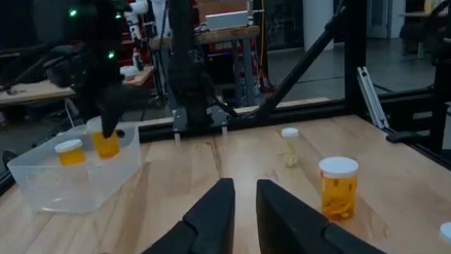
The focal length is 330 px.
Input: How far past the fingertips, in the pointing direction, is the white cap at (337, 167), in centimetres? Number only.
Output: 26.6
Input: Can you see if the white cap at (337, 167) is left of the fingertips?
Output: no
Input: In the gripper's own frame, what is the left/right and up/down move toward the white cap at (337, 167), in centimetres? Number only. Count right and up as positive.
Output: (12.9, -11.1)
